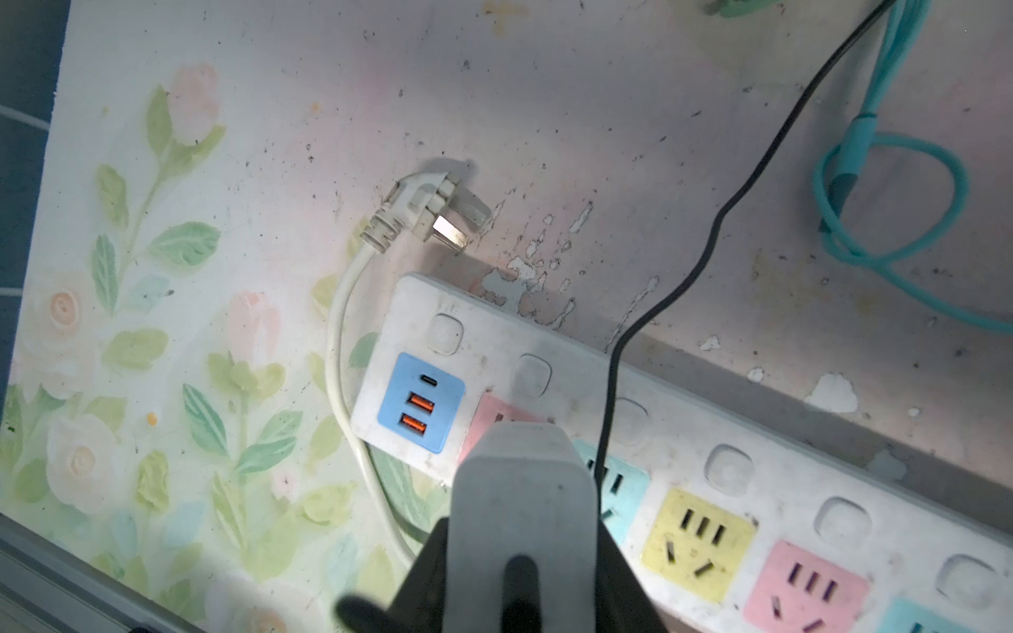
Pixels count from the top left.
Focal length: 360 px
Q1. In OpenGL-style texture coordinates with v = 0 at the bottom of the image, which has the smaller v, the blue USB block near (423, 396) or the white plug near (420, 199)?
A1. the blue USB block

Q2. In a y-up frame laid over the photo, is the y component of the offset vector from the blue USB block near (423, 396) toward the white plug positive or negative?
A2. positive

